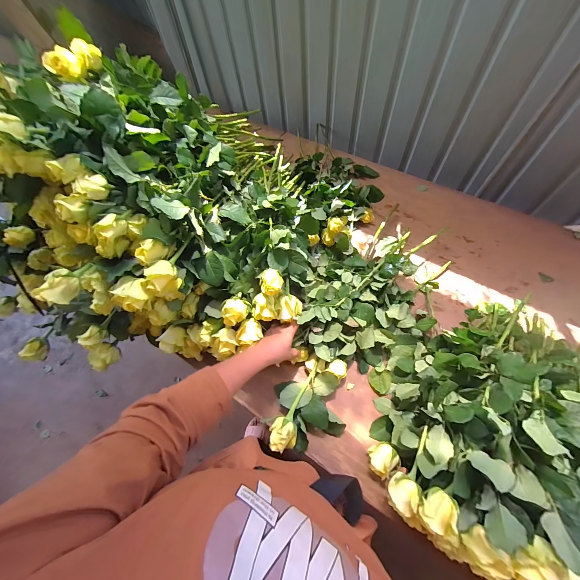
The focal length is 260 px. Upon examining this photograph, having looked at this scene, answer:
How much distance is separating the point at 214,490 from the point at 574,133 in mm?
1124

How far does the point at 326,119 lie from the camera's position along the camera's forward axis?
1.043 meters

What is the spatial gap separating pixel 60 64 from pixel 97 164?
17.8 cm

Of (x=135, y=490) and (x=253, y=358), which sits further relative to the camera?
(x=253, y=358)

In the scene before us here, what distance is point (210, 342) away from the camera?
1.619ft

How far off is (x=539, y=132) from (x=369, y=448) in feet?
3.121

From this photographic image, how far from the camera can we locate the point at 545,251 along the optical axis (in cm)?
70.0

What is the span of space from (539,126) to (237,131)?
2.773ft

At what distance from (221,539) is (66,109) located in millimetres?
616

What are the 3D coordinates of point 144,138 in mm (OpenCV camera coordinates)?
(-264, -273, 465)

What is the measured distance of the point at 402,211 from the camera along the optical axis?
80.9cm

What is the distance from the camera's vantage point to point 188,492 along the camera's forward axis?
209mm

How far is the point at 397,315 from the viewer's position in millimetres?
573

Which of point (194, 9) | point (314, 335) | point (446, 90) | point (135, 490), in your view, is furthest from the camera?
point (194, 9)

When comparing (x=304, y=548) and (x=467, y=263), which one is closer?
(x=304, y=548)

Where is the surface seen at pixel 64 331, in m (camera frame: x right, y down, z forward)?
(-0.477, 0.087, 0.544)

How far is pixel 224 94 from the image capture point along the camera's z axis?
3.954ft

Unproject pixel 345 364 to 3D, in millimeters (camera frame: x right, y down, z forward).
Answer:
(112, 151, 522)

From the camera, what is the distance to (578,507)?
0.330 metres

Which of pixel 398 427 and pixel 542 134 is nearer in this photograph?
pixel 398 427

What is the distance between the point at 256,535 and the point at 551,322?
0.761 metres

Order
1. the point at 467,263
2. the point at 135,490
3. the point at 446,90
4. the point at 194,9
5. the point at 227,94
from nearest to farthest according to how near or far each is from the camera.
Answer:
the point at 135,490, the point at 467,263, the point at 446,90, the point at 194,9, the point at 227,94

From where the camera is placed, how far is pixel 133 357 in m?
1.370
